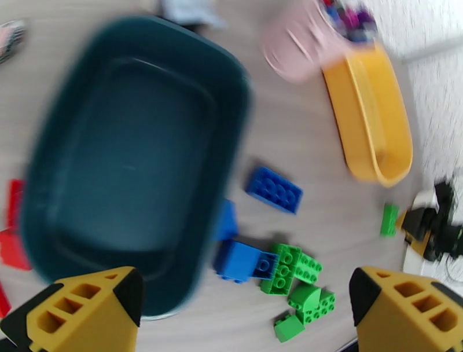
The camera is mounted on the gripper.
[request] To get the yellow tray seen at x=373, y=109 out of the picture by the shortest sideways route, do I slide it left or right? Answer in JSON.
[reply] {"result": "right"}
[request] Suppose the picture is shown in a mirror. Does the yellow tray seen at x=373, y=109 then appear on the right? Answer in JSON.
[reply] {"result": "no"}
